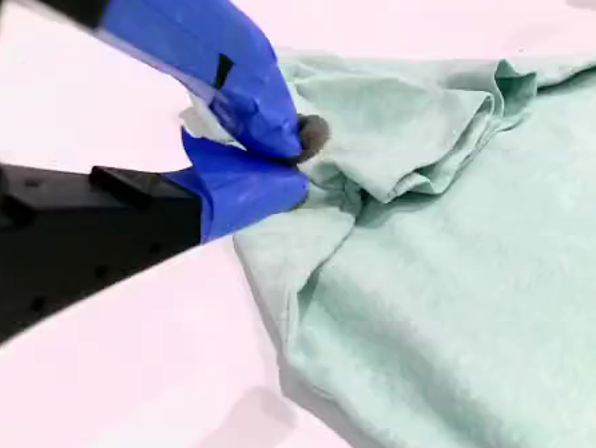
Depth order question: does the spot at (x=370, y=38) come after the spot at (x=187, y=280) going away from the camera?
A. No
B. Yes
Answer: B
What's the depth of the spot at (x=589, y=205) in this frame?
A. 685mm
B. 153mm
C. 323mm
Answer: B
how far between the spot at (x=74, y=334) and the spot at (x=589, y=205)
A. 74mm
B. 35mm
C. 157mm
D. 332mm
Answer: C
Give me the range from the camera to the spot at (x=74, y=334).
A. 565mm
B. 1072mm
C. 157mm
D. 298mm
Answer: C
